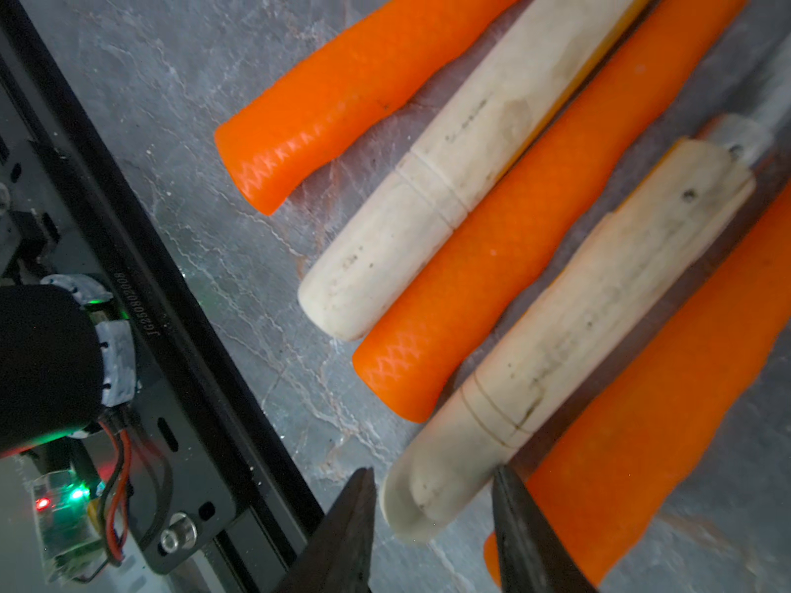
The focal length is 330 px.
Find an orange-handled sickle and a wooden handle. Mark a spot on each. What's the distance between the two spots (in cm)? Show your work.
Orange-handled sickle: at (500, 248), depth ≈ 9.1 cm
Wooden handle: at (642, 245), depth ≈ 7.9 cm
Offset across the image ≈ 3.1 cm
Depth offset = 9.1 - 7.9 = 1.2 cm
Total distance = √(offset across the image² + depth offset²) = √(3.1² + 1.2²) = 3.3 cm
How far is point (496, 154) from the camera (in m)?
0.084
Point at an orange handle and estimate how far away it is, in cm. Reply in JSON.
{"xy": [355, 81], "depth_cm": 10.1}
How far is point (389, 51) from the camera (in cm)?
10.0
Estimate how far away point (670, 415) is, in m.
0.081
